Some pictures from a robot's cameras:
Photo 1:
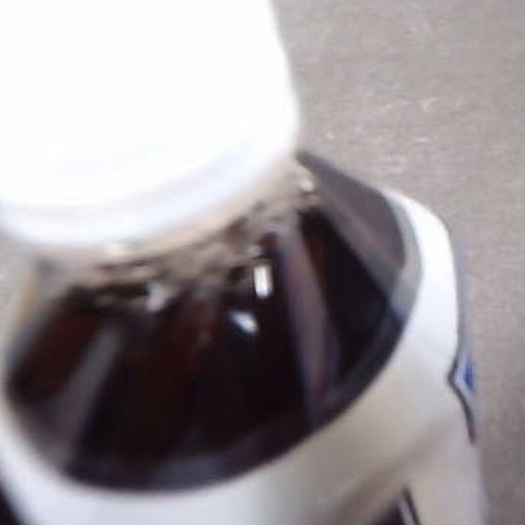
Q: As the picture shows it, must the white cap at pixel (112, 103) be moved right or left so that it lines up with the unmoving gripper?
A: right
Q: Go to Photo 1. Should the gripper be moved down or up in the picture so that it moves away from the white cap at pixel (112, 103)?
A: down
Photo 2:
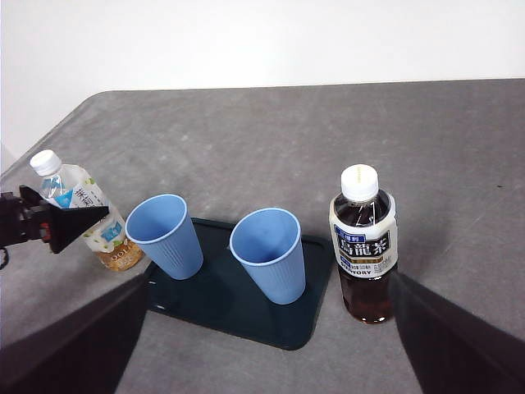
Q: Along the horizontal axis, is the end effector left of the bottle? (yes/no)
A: yes
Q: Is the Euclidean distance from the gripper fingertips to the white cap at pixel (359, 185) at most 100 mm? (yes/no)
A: no
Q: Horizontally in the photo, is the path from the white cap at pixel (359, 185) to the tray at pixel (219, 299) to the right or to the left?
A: left
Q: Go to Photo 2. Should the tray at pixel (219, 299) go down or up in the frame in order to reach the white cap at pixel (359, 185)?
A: up
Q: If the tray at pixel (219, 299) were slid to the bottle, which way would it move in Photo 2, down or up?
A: up
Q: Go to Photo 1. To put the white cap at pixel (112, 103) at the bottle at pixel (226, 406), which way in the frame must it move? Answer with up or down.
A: down
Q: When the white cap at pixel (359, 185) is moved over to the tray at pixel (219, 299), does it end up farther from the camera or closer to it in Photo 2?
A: farther
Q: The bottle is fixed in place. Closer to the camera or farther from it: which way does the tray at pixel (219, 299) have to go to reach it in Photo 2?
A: closer
